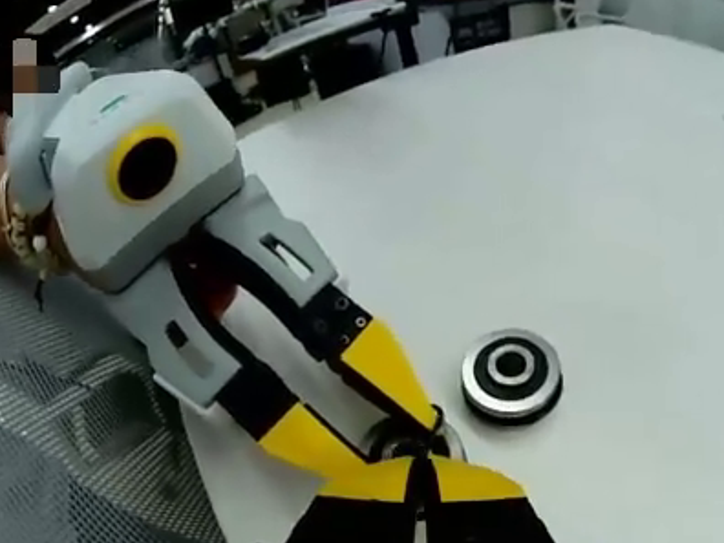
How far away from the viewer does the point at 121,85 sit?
0.104 meters

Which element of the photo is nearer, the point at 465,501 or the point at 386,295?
the point at 465,501

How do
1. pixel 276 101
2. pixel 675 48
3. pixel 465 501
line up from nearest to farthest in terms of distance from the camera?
pixel 465 501
pixel 675 48
pixel 276 101

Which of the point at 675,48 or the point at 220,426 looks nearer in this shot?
the point at 220,426

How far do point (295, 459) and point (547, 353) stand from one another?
10.8 centimetres

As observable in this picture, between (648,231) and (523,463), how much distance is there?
172 mm

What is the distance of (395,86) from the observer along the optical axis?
0.533 m

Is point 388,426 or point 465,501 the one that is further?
point 388,426

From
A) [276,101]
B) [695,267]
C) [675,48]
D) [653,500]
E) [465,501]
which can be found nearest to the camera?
[465,501]

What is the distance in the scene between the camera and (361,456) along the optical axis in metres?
0.121

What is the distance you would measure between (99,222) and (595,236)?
0.833 feet

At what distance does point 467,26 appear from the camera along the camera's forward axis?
5.847ft

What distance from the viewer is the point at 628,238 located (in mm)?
200

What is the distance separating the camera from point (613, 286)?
0.587 feet

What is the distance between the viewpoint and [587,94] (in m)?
0.382

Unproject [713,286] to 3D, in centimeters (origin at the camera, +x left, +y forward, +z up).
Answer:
(-19.9, 15.3, -0.9)

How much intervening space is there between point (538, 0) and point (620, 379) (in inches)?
99.26

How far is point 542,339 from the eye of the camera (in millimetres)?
151

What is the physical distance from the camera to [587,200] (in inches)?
9.27

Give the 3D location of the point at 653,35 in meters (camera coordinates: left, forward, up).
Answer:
(-0.718, 0.638, 0.620)

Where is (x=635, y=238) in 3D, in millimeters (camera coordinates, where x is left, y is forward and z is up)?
(-170, 198, 21)

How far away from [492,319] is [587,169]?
17.3 cm
